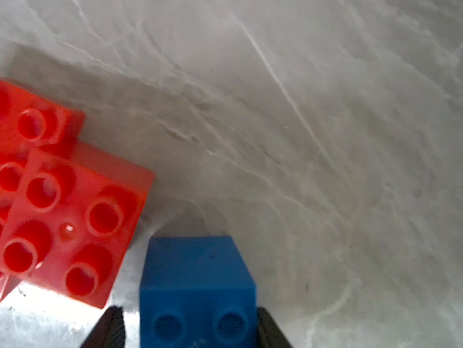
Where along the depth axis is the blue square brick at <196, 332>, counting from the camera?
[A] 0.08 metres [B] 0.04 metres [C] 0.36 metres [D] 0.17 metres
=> [A] 0.08 metres
